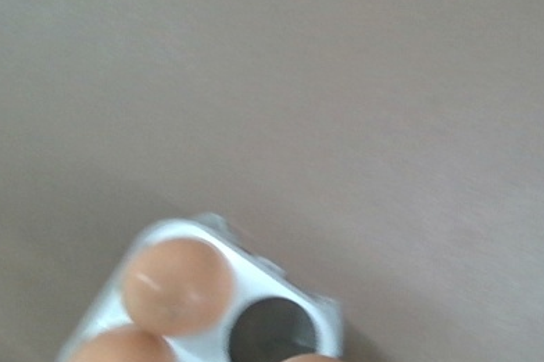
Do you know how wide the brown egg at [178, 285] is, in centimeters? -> 4.7
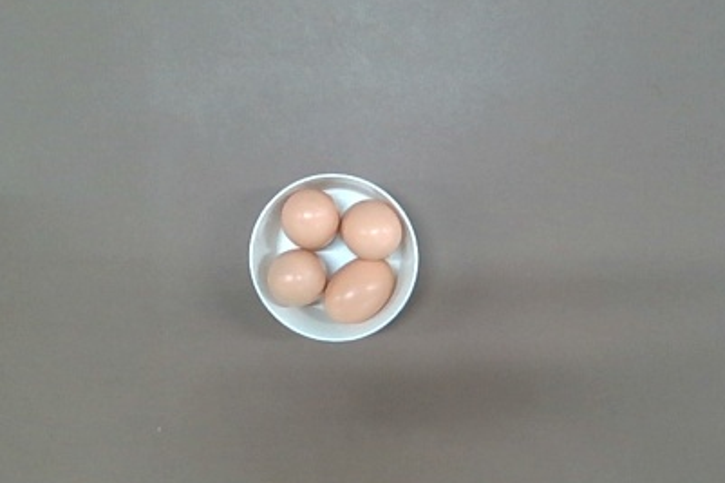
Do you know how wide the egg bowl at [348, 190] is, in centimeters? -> 12.0
